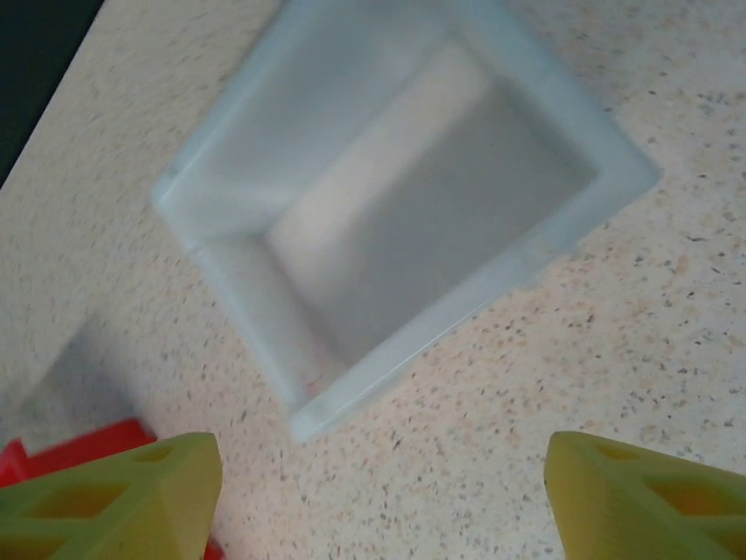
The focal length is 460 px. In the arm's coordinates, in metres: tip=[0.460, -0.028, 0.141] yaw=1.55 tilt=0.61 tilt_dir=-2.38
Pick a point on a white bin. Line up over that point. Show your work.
White bin: pixel (291, 315)
Where the gripper would land: (504, 350)
Error right in the picture: about -0.110 m
Error up in the picture: about 0.013 m
Picture right, in the arm's axes = (cos(yaw), sin(yaw)) = (cos(1.55), sin(1.55)) = (0.021, 1.000)
Picture up, in the arm's axes = (-sin(yaw), cos(yaw)) = (-1.000, 0.021)
Move = error right * picture right + error up * picture up = -0.110 * (0.021, 1.000) + 0.013 * (-1.000, 0.021) = (-0.015, -0.110) m
Target = tip + move = (0.460, -0.028) + (-0.015, -0.110) = (0.445, -0.138) m
Length of the move = sqrt((-0.015)^2 + (-0.110)^2) = 0.111 m
Lined up before the move (within 0.02 m)? 0.111 >= 0.02, so no
